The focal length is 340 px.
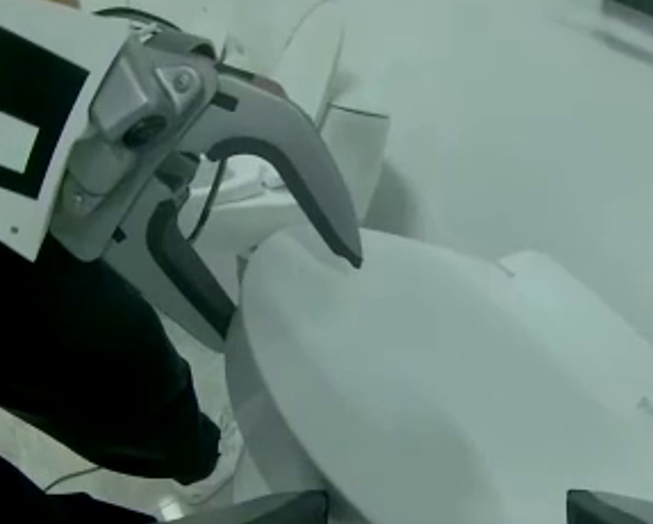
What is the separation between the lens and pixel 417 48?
949 mm

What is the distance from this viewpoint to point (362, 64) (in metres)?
1.175

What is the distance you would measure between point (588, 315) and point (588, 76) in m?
0.505

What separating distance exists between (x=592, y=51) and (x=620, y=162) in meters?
0.245

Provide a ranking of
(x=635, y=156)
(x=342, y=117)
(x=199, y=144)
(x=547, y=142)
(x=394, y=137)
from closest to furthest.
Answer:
(x=199, y=144) → (x=635, y=156) → (x=547, y=142) → (x=342, y=117) → (x=394, y=137)

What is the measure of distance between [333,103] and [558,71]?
19.63 inches

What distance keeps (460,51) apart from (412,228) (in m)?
0.539

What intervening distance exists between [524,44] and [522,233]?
452 mm

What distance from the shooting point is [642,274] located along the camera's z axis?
49.6 centimetres

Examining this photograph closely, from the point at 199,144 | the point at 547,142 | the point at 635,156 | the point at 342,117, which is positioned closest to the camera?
the point at 199,144

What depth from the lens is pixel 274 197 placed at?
2.862 ft

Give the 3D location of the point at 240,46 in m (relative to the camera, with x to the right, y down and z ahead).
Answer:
(-0.458, -1.016, 1.641)

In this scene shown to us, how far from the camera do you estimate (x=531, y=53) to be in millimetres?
648

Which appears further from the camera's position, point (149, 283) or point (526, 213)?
point (526, 213)

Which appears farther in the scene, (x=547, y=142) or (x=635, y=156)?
(x=547, y=142)

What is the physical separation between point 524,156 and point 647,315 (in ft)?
1.508

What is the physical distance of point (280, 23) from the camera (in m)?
1.366

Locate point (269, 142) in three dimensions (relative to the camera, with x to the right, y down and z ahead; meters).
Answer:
(-0.027, -0.054, 0.165)

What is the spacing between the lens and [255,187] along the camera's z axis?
86.4 cm

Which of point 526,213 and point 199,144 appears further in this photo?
point 526,213

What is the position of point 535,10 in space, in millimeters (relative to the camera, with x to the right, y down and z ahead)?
(409, -594, 614)

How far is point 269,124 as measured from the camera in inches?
6.39

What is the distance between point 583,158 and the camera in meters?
0.584
